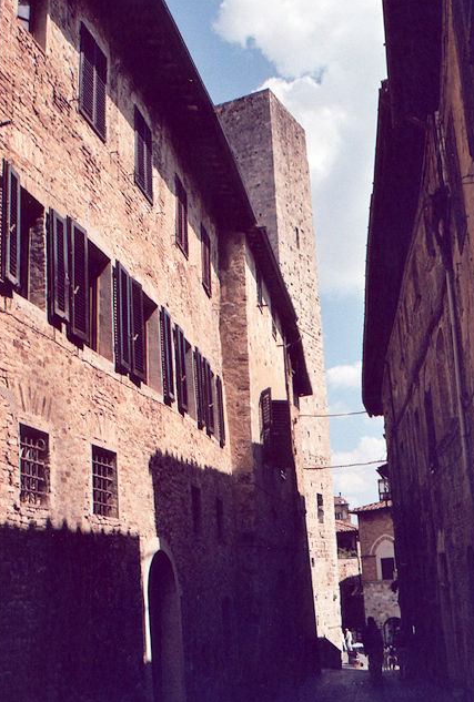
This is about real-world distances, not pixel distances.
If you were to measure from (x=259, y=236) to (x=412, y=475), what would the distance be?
5993 millimetres

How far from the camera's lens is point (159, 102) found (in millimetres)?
12399

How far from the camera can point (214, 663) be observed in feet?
39.4

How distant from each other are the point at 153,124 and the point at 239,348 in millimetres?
4971

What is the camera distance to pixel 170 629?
34.7ft

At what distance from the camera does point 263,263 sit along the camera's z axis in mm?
18378

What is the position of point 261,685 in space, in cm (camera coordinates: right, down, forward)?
(42, 581, 1420)

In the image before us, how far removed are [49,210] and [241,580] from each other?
866 cm

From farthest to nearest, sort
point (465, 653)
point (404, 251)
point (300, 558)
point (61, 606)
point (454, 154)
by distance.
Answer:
point (300, 558), point (404, 251), point (465, 653), point (454, 154), point (61, 606)

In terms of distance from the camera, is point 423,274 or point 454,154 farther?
point 423,274

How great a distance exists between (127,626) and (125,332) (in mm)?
3288

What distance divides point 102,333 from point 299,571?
43.3 feet

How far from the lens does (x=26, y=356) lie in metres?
6.99

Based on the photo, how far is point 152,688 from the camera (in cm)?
925

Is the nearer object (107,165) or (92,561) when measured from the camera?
(92,561)

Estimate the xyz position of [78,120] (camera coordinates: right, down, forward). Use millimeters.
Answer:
(-1744, -2536, 9027)

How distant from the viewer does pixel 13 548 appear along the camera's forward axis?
6351 mm

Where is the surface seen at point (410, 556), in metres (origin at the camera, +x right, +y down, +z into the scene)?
(4.08, 4.84, 19.38)

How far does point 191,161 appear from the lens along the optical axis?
46.8 ft

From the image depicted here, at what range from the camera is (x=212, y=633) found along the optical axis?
39.6 ft

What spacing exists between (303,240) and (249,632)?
65.3ft

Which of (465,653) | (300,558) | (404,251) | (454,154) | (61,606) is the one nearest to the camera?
(61,606)

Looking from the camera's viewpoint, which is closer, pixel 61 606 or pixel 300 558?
pixel 61 606
